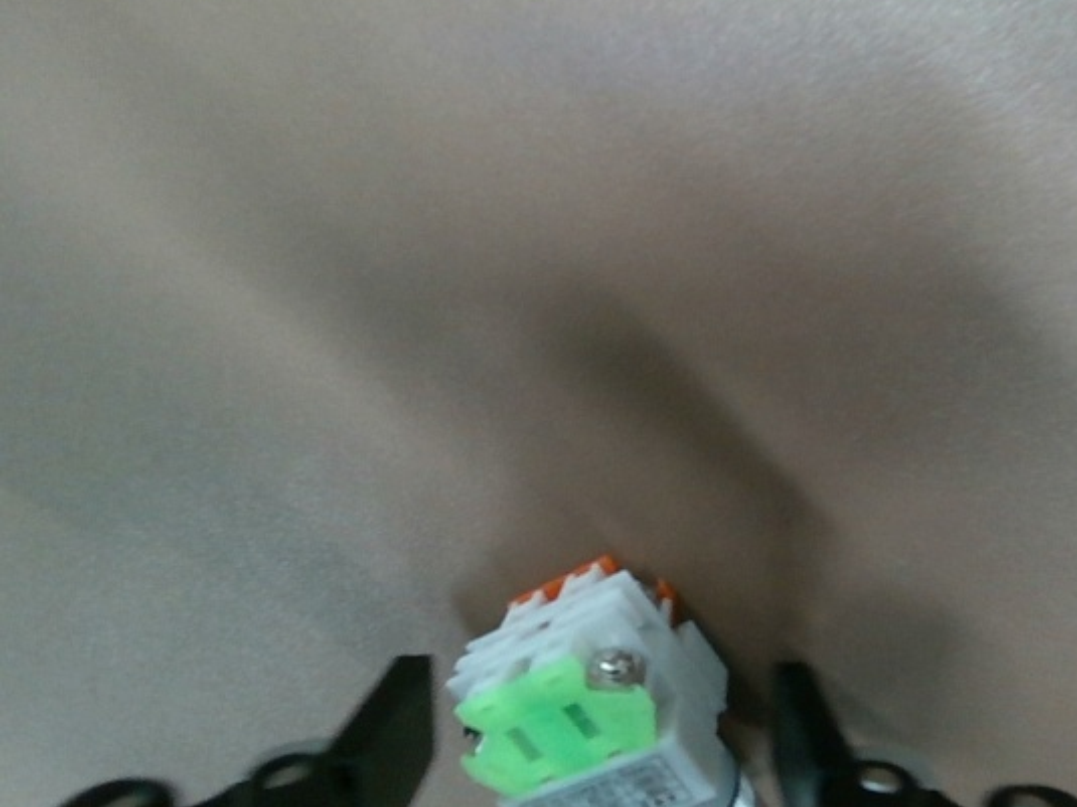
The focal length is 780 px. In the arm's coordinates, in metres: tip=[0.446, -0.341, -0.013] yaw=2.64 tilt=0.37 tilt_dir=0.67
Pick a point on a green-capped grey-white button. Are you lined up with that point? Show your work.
Green-capped grey-white button: pixel (594, 739)
Where the gripper would land: (601, 692)
Offset right in the picture ≈ 0.006 m
Offset up in the picture ≈ 0.022 m (measured parallel to the ground, though from here the point appears below the landing spot)
Picture right, in the arm's axes = (cos(yaw), sin(yaw)) = (cos(2.64), sin(2.64)) = (-0.877, 0.481)
Picture up, in the arm's axes = (-sin(yaw), cos(yaw)) = (-0.481, -0.877)
Move = offset right · picture right + offset up · picture up = 0.006 · (-0.877, 0.481) + 0.022 · (-0.481, -0.877) = (-0.016, -0.016) m
Goal = tip + move = (0.446, -0.341) + (-0.016, -0.016) = (0.430, -0.357) m
Distance to move = √((-0.016)² + (-0.016)²) = 0.023 m
Lined up (within 0.02 m)? 0.023 ≥ 0.02, so no
